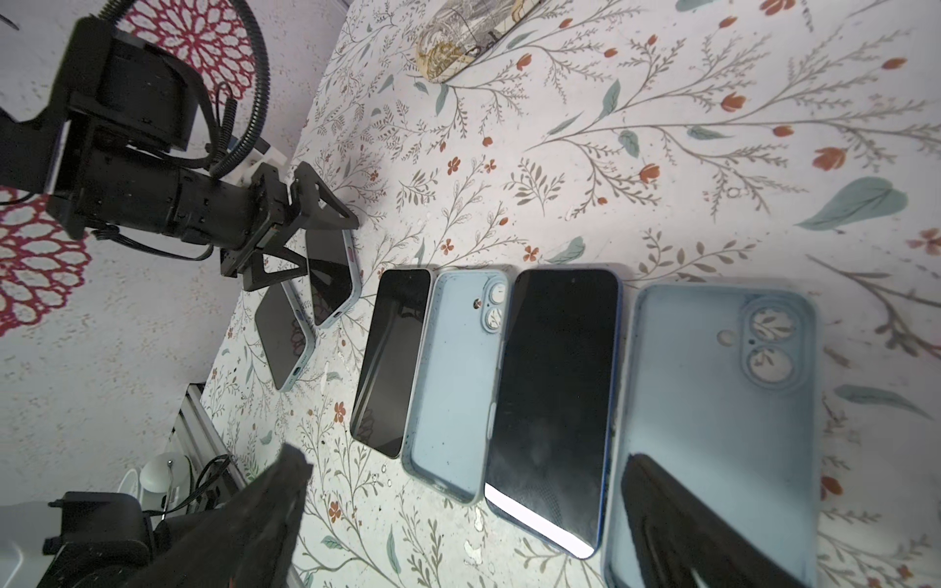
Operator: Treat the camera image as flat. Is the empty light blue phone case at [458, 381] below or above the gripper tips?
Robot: Above.
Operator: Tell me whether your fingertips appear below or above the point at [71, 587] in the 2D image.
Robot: Above.
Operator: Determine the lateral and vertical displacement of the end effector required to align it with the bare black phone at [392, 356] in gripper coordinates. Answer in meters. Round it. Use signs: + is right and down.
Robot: (-0.06, 0.09)
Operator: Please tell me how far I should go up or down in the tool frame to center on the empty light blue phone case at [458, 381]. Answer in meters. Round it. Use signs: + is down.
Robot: 0.08
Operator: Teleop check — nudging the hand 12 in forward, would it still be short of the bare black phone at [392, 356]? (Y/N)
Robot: N.
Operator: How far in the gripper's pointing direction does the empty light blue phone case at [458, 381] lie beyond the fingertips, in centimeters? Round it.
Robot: 13
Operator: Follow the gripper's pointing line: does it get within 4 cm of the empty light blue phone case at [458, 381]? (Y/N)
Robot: N.
